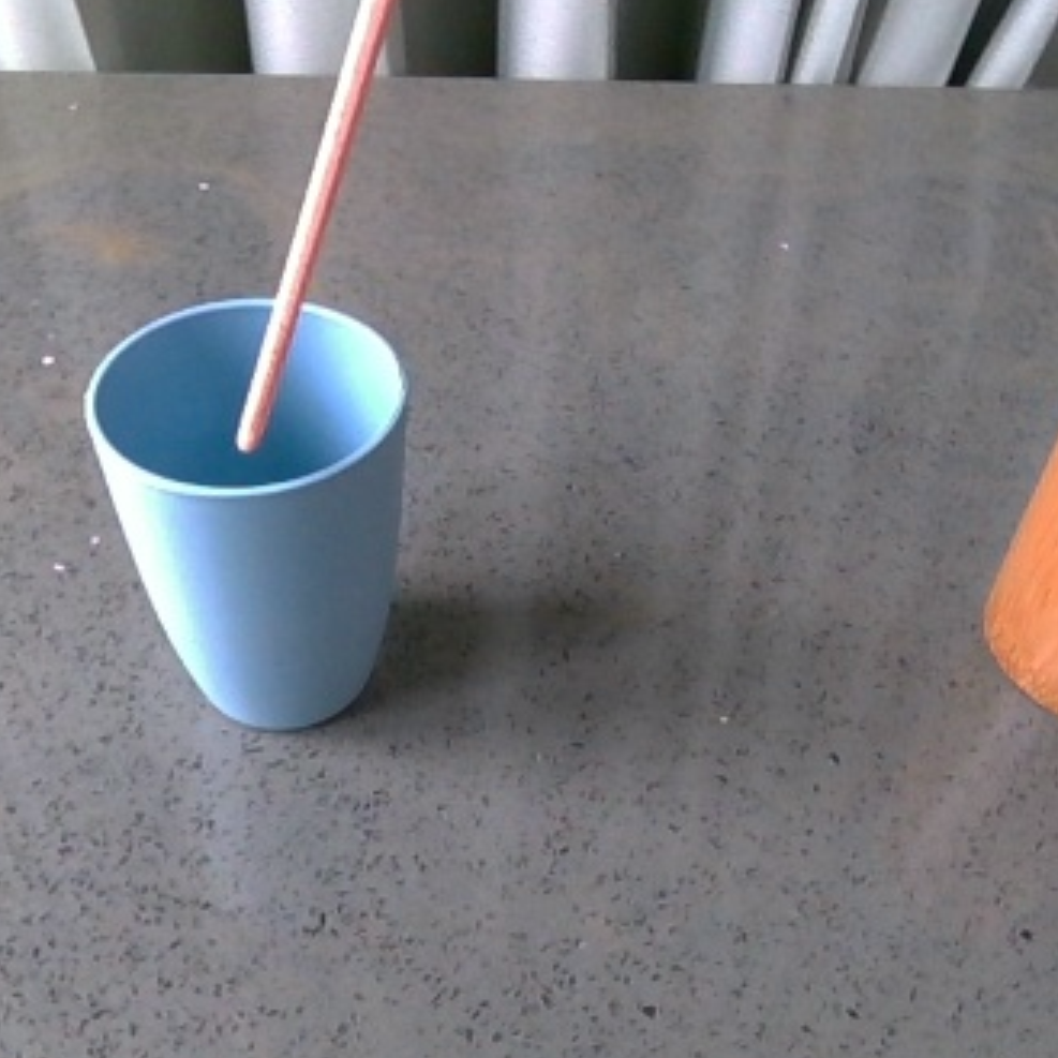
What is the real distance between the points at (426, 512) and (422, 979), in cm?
17.6
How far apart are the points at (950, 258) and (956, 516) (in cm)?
17.6
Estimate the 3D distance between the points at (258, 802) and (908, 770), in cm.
19.5
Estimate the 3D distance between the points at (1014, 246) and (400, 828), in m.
0.416
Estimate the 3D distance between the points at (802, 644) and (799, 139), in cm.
34.2
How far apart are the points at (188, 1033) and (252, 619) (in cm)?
10.7
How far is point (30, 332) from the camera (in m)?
0.512
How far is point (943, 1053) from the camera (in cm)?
31.9
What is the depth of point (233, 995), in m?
0.328
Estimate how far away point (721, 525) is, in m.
0.444
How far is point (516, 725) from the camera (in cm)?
38.3
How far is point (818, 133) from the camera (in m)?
0.624
